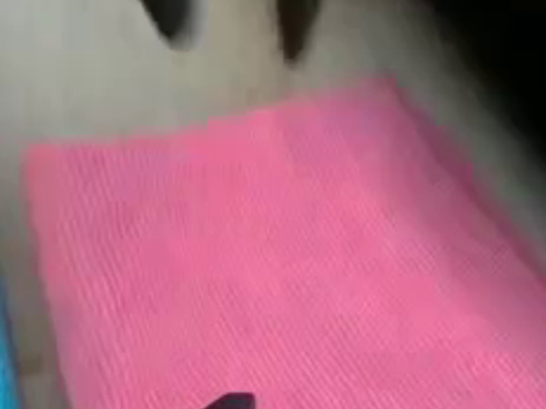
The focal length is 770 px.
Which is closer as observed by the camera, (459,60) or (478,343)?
(478,343)

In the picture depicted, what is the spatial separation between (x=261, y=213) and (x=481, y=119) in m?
0.10

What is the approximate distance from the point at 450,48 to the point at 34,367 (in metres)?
0.21

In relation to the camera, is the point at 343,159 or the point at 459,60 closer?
the point at 343,159

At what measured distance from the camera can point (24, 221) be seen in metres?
0.24

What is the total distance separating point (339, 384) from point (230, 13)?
0.506 feet

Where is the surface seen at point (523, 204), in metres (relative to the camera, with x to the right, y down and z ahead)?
(0.094, 0.000, 0.280)

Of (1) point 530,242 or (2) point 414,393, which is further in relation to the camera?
(1) point 530,242

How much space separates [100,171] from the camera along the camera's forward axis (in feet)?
0.83

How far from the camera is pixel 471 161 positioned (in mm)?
287

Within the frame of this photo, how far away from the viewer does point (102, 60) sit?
0.28 metres

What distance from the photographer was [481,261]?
0.856 ft

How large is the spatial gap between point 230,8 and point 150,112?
6.3 centimetres

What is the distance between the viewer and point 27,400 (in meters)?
0.21

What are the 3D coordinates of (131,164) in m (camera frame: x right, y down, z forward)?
(-0.045, -0.012, 0.257)

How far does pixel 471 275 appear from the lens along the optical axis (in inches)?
10.10

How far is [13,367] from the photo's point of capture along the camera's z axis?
0.678ft
